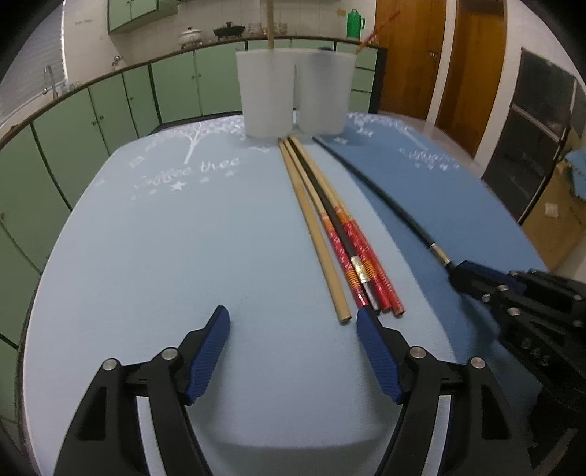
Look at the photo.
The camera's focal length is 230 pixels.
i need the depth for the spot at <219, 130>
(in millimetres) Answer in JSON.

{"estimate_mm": 292}

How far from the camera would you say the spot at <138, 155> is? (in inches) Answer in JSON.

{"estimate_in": 10.3}

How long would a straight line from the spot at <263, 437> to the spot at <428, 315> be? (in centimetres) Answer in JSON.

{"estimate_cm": 12.0}

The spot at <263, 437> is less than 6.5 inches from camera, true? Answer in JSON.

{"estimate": true}

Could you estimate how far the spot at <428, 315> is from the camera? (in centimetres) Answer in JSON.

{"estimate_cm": 12.2}

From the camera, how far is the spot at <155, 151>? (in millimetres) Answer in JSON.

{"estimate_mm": 262}

